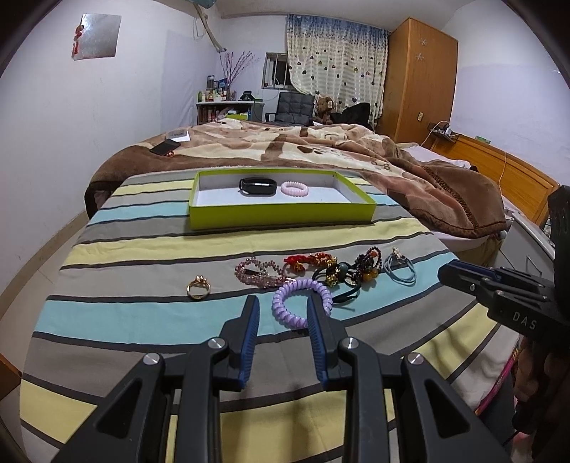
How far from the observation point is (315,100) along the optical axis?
2.193 meters

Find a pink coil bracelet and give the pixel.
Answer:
(294,188)

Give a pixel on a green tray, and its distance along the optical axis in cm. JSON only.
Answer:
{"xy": [281, 216], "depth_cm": 28.7}

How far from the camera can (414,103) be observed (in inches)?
56.36

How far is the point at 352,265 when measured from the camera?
0.236 m

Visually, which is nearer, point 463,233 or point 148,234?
point 148,234

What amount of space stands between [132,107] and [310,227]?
187.5 centimetres

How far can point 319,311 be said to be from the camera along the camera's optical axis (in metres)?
0.104

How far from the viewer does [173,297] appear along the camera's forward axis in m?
0.180

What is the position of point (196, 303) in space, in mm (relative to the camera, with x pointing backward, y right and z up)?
(-179, -75, -52)

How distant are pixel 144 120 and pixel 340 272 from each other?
6.708ft

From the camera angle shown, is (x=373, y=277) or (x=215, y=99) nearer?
(x=373, y=277)

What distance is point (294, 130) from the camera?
50.75 inches

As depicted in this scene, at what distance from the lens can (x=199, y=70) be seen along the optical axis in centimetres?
184.8

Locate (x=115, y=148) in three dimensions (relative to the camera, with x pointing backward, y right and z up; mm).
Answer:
(-1188, -1265, 732)

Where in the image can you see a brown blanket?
[321, 146]

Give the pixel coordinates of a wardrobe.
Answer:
[417, 78]

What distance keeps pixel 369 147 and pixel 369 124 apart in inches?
56.95

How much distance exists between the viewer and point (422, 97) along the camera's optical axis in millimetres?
1369

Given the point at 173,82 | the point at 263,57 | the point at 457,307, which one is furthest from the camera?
the point at 263,57

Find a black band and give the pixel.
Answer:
(257, 186)

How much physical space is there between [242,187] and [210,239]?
5.63 inches

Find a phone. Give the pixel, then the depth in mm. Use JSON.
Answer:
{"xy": [165, 147], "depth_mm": 781}
